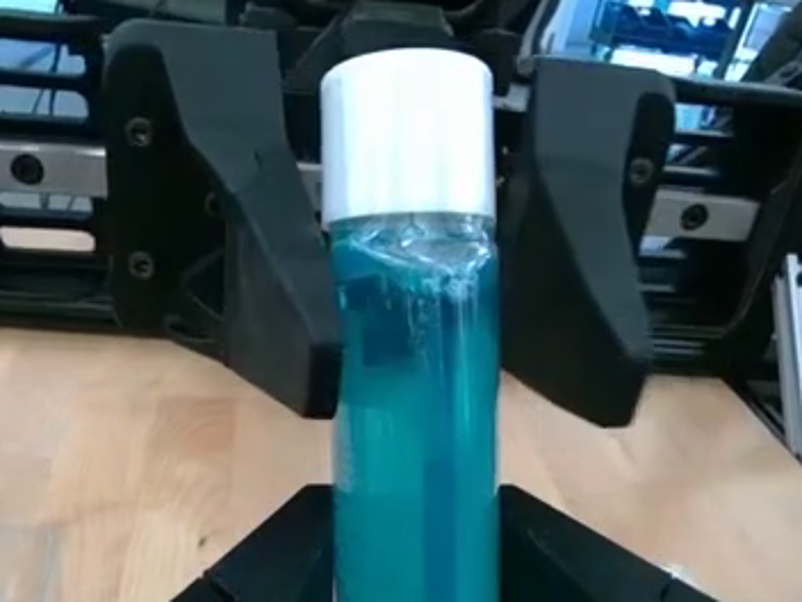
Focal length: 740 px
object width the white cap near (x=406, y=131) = 21 mm
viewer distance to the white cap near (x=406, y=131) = 87 mm
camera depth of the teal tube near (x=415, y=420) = 87 mm
